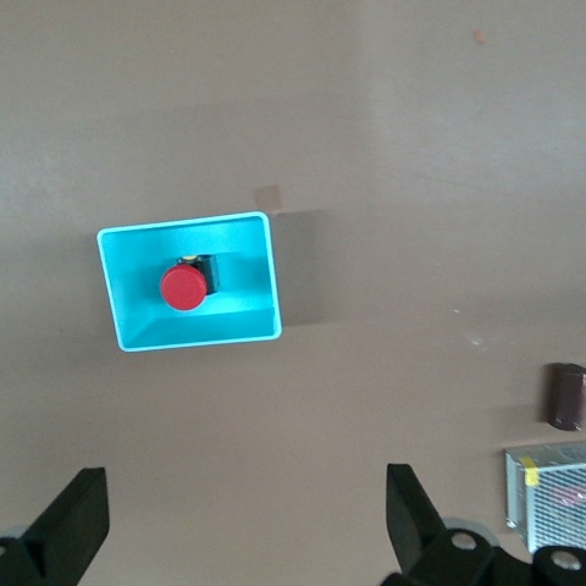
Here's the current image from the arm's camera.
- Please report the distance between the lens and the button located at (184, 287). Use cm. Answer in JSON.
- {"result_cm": 39}
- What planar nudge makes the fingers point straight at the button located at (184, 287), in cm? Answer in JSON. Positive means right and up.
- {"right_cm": -7, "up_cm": 5}
